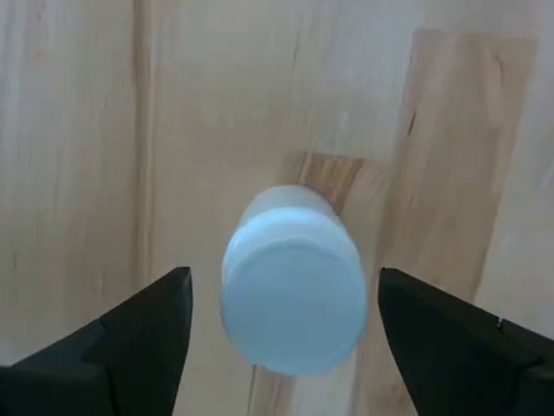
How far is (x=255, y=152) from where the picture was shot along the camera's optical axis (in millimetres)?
167

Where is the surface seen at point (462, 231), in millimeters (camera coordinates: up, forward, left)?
(-10, 175, -79)

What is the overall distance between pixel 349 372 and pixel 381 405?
0.023 m

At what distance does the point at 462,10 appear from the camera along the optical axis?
0.524 ft

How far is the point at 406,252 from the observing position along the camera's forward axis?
0.176 meters

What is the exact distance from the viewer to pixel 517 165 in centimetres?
17.0

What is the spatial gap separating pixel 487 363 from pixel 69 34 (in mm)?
178

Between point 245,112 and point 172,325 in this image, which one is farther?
point 245,112

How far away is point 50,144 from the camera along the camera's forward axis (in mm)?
164

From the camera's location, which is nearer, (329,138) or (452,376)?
(452,376)

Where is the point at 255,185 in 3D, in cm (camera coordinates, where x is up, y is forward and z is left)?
(0.9, 16.9, 0.9)

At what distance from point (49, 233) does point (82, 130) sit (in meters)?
0.049

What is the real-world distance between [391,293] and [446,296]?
0.014m

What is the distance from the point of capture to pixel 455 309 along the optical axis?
0.081 meters

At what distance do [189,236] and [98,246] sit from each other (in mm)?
41

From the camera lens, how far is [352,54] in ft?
0.530

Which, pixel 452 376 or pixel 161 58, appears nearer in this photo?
pixel 452 376

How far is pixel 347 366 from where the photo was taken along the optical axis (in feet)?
0.604

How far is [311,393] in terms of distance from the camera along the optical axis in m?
0.186

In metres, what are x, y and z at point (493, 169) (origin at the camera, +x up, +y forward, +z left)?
(0.016, 0.171, -0.090)

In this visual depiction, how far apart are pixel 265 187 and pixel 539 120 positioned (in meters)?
0.115
